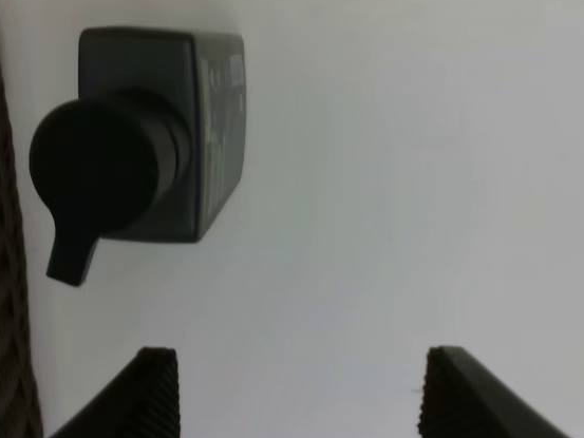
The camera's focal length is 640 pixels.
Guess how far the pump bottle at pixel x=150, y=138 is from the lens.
The range from the camera to the pump bottle at pixel x=150, y=138 is 14.9 centimeters.
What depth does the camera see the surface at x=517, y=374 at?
Looking through the camera, the surface at x=517, y=374 is about 30.1 centimeters away.
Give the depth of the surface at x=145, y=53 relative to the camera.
The depth of the surface at x=145, y=53 is 17.7 centimeters.
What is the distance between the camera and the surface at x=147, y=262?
The estimated depth of the surface at x=147, y=262 from the camera is 30.4 centimeters.
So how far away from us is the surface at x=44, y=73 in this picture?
The surface at x=44, y=73 lies at roughly 28.3 centimeters from the camera.
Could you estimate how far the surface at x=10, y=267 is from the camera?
From the lens, the surface at x=10, y=267 is about 26.7 centimeters away.
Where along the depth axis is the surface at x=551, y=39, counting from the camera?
From where the picture was taken, the surface at x=551, y=39 is about 26.2 centimeters away.
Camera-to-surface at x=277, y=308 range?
The camera is separated from the surface at x=277, y=308 by 30.4 centimeters.
